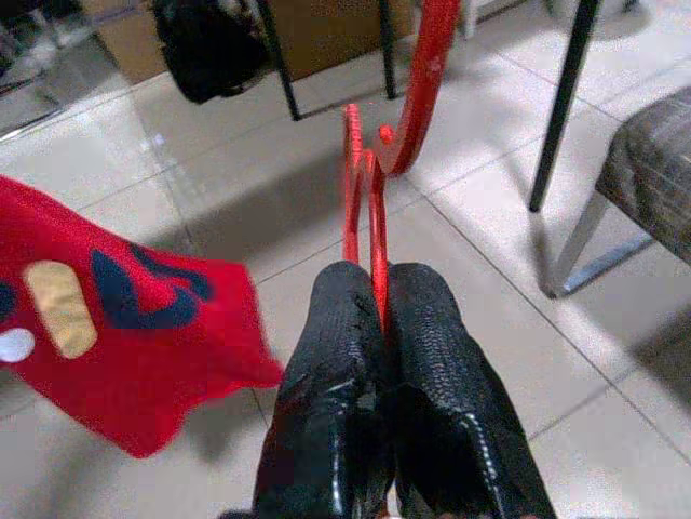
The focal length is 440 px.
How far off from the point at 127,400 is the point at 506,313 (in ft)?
2.203

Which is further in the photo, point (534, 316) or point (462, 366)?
point (534, 316)

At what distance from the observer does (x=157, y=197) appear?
121.1cm

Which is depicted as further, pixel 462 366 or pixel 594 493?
pixel 594 493

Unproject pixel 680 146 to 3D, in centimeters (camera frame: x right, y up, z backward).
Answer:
(37.7, 12.4, -48.0)

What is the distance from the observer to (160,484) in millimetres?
768

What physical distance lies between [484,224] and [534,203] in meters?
0.113

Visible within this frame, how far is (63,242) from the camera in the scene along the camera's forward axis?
0.281m

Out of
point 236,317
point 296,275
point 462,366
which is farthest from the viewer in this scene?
point 296,275

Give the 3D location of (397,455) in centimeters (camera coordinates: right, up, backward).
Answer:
(0.8, -2.9, -6.3)

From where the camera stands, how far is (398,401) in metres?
0.063

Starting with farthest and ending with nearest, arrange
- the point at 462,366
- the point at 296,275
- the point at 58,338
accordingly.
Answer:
the point at 296,275
the point at 58,338
the point at 462,366

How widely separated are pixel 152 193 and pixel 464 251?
2.847 ft

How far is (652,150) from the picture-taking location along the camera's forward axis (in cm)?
49.9

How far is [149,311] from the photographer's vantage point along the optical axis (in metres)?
0.339

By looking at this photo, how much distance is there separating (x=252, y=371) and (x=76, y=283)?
215mm

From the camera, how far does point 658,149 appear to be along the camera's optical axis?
49.4 cm

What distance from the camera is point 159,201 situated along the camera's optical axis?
120.0 centimetres

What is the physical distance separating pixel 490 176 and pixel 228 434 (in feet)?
2.582

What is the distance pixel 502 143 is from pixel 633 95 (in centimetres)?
35.4

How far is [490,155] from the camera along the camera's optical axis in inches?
41.52

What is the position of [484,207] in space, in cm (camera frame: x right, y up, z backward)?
(31.7, 11.2, -97.1)

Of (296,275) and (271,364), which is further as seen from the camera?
(296,275)
